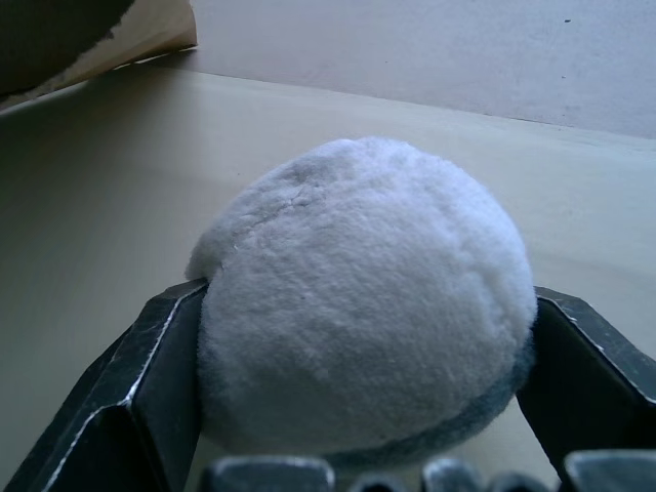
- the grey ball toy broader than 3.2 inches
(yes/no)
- no
